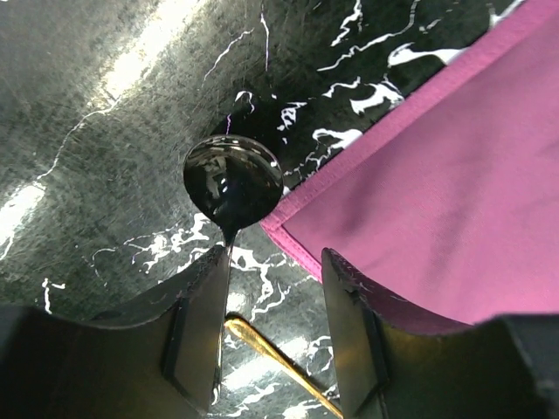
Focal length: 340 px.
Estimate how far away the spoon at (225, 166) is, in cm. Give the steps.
Actual size ≈ 3.7 cm
Edge pixels: (208, 137), (258, 220)
Apparent size = √((258 - 208)² + (220 - 137)²) = 97 px
Depth = focal length × actual size / apparent size = 340 × 3.7 / 97 = 13.0 cm
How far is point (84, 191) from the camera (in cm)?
14.8
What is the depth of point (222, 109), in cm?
12.8
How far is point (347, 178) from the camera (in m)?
0.144
